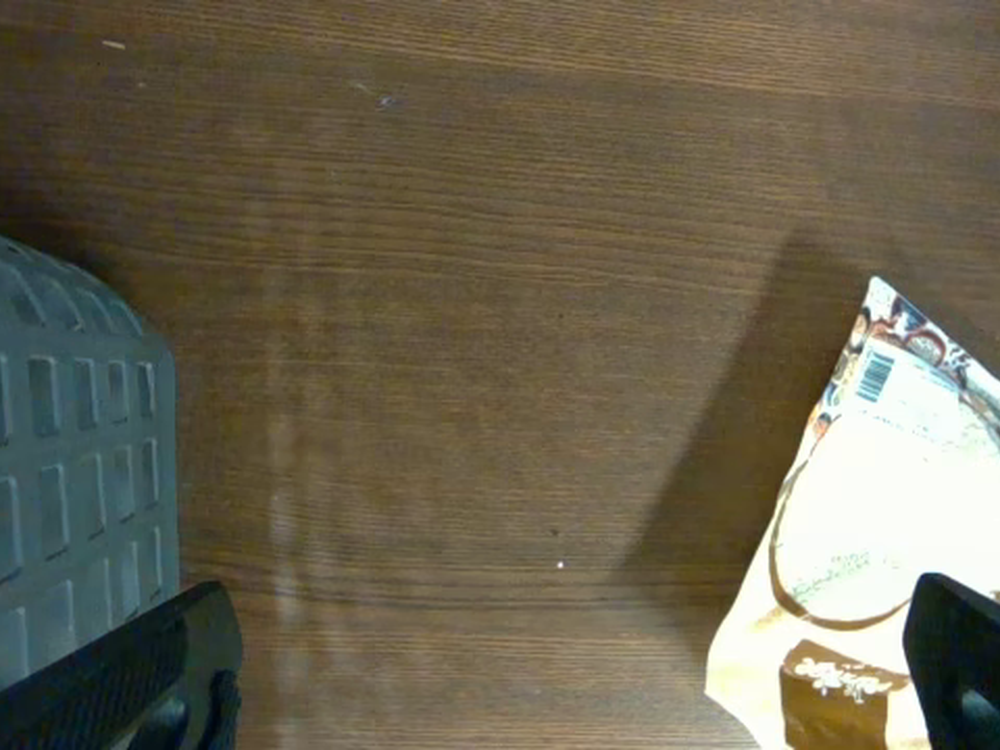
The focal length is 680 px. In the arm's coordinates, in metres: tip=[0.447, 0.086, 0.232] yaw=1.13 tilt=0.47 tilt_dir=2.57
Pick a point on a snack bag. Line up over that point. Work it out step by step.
Snack bag: pixel (934, 465)
Where the gripper would land: (542, 446)
Error right in the image ≈ 0.182 m
Error up in the image ≈ -0.005 m
Image right, in the arm's axes = (cos(yaw), sin(yaw)) = (cos(1.13), sin(1.13)) = (0.427, 0.904)
Image up, in the arm's axes = (-sin(yaw), cos(yaw)) = (-0.904, 0.427)
Move = error right × image right + error up × image up = 0.182 × (0.427, 0.904) + (-0.005) × (-0.904, 0.427) = (0.082, 0.162) m
New position = tip + move = (0.447, 0.086) + (0.082, 0.162) = (0.529, 0.248) m
Length of the move = √(0.082² + 0.162²) = 0.182 m
Lined up before the move (within 0.02 m)? 0.182 ≥ 0.02, so no
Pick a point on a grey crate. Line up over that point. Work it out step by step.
Grey crate: pixel (40, 365)
Where the gripper would land: (542, 446)
Error right in the image ≈ -0.162 m
Error up in the image ≈ 0.035 m
Image right, in the arm's axes = (cos(yaw), sin(yaw)) = (cos(1.13), sin(1.13)) = (0.427, 0.904)
Image up, in the arm's axes = (-sin(yaw), cos(yaw)) = (-0.904, 0.427)
Move = error right × image right + error up × image up = -0.162 × (0.427, 0.904) + 0.035 × (-0.904, 0.427) = (-0.101, -0.132) m
New position = tip + move = (0.447, 0.086) + (-0.101, -0.132) = (0.346, -0.046) m
Length of the move = √((-0.101)² + (-0.132)²) = 0.166 m
Lined up before the move (within 0.02 m)? 0.166 ≥ 0.02, so no
